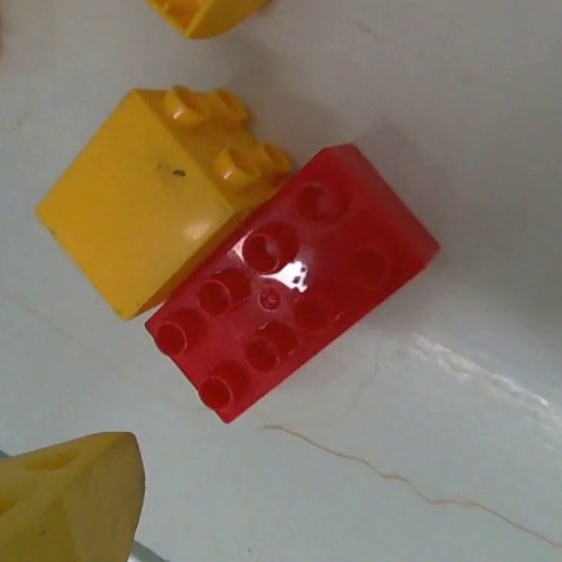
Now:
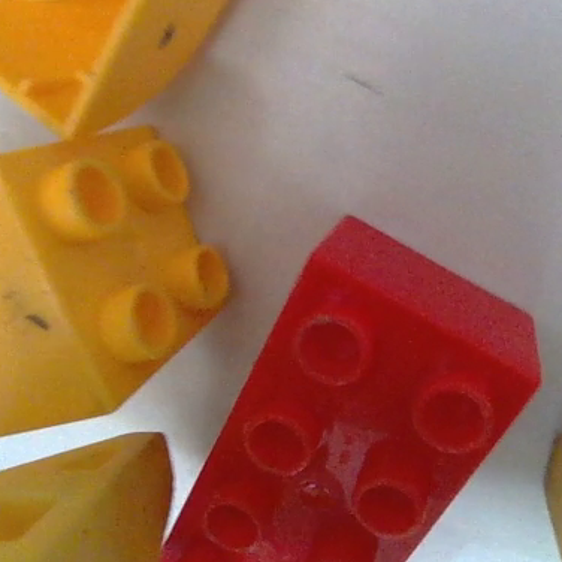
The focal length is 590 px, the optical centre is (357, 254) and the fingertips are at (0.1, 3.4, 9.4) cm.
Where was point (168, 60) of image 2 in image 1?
[248, 2]
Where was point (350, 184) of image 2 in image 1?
[352, 101]
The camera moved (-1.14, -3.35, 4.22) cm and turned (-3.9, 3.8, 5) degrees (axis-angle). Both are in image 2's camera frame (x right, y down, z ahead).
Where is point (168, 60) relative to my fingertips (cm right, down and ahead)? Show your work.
Match in image 1: (248, 2)
Lens distortion: small
Corrected for the turn = (248, 2) rotated by (3.9, -3.8, -5) degrees = (178, -39)
Shift in y = -39 − 60 = -99 px
Pixels from centre = -39 − 254 = -293 px
Depth = (focal length × move down − pixels from centre × move ahead) / shift = (590 × (-3.35) − (-293) × 4.22) / (-99) = (-1976.5 − (-1236.46)) / (-99) = -740.04 / (-99) = 7.5 cm
Right of the camera = (x − centre x) × depth / focal length = (168 − 357) × 7.5 / 590 = -2.4 cm
Down from the camera = (y − centre y) × depth / focal length = (60 − 254) × 7.5 / 590 = -2.5 cm
From the fingertips = (right, down, depth) − fingertips = (-2.4, -2.5, 7.5) − (0.1, 3.4, 9.4) = (-2.5, -5.9, -1.9) cm
Between the fingers? no
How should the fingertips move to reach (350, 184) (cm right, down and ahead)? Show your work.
Match in image 1: (352, 101)
Lens distortion: small
Corrected for the turn = (352, 101) rotated by (3.9, -3.8, -5) degrees = (297, 59)
Shift in y = 59 − 184 = -125 px
Pixels from centre = 59 − 254 = -195 px
Depth = (focal length × move down − pixels from centre × move ahead) / shift = (590 × (-3.35) − (-195) × 4.22) / (-125) = (-1976.5 − (-822.9)) / (-125) = -1153.6 / (-125) = 9.2 cm
Right of the camera = (x − centre x) × depth / focal length = (350 − 357) × 9.2 / 590 = -0.1 cm
Down from the camera = (y − centre y) × depth / focal length = (184 − 254) × 9.2 / 590 = -1.1 cm
From the fingertips = (right, down, depth) − fingertips = (-0.1, -1.1, 9.2) − (0.1, 3.4, 9.4) = (-0.2, -4.5, -0.2) cm
Between the fingers? no
